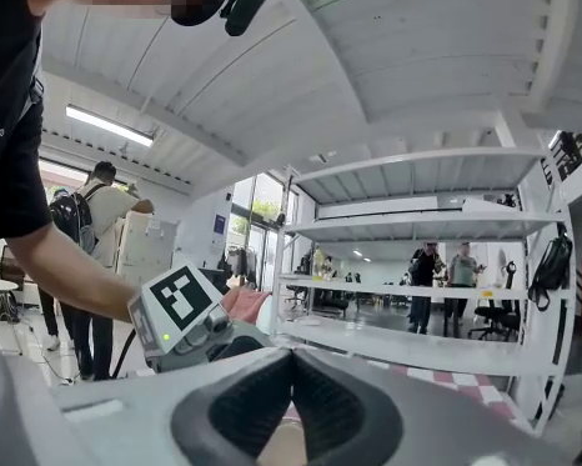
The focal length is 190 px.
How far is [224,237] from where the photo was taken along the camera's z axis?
511.1 cm

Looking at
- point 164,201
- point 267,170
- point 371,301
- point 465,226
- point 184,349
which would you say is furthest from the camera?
point 371,301

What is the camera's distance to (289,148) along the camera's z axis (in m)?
2.663

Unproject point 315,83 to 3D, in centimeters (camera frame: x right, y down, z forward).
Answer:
(25.2, -161.4, 176.4)

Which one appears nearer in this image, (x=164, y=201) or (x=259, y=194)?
(x=164, y=201)

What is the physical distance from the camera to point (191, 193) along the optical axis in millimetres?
4292

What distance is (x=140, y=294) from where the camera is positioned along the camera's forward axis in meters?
0.138

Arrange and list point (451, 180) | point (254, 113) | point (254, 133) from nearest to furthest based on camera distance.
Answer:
point (451, 180)
point (254, 113)
point (254, 133)

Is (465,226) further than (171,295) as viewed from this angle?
Yes

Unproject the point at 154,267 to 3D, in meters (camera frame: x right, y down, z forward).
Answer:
(-2.697, 0.630, 3.197)

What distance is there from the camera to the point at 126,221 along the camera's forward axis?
291.6cm

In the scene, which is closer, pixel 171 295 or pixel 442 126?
pixel 171 295

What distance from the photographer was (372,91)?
1.733 m

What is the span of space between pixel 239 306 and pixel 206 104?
2554mm

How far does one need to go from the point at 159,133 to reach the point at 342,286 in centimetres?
342.3

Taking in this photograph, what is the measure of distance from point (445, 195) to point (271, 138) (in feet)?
7.727

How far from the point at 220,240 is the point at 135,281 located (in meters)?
2.447

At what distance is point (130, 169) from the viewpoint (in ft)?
10.466

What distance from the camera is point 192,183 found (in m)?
4.241

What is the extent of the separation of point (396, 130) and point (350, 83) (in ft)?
2.564

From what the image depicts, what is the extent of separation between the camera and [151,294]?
144 millimetres

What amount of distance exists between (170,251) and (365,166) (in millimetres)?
3858

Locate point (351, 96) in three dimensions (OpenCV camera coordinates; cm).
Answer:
(59.2, -137.3, 165.1)
